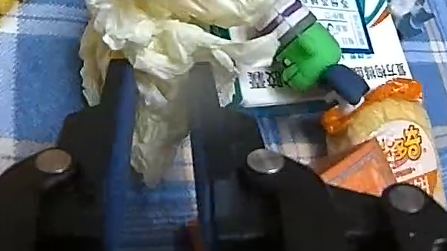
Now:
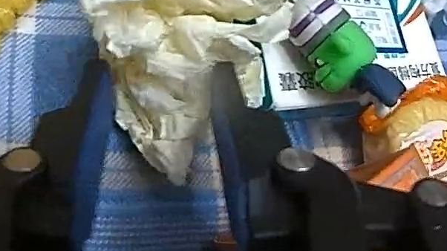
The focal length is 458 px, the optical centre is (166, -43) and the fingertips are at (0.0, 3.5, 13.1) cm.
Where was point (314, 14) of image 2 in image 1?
[282, 16]
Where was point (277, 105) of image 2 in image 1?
[246, 101]
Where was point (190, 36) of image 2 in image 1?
[176, 39]
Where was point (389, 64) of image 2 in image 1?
[354, 64]
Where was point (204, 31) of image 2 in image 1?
[189, 36]
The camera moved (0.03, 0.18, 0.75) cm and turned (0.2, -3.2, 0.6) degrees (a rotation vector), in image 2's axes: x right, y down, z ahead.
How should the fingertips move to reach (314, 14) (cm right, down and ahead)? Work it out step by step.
In image 1: (282, 16)
Lens distortion: small
With the camera's turn undone = (282, 16) rotated by (-0.2, 3.2, -0.6) degrees = (310, 17)
Parallax in x = 310 - 314 = -4 px, too small to triangulate
Depth: about 12.7 cm
Right of the camera: about 4.3 cm
Down from the camera: about 1.6 cm
From the fingertips = (right, down, depth) - fingertips = (4.3, 1.6, 12.7) - (0.0, 3.5, 13.1) = (4.3, -1.9, -0.4) cm
Between the fingers? no
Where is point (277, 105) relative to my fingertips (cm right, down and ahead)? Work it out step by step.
In image 1: (246, 101)
Lens distortion: too large to triangulate
Depth: about 12.7 cm
Right of the camera: about 3.3 cm
Down from the camera: about 4.3 cm
From the fingertips = (right, down, depth) - fingertips = (3.3, 4.3, 12.7) - (0.0, 3.5, 13.1) = (3.3, 0.8, -0.4) cm
Between the fingers? maybe
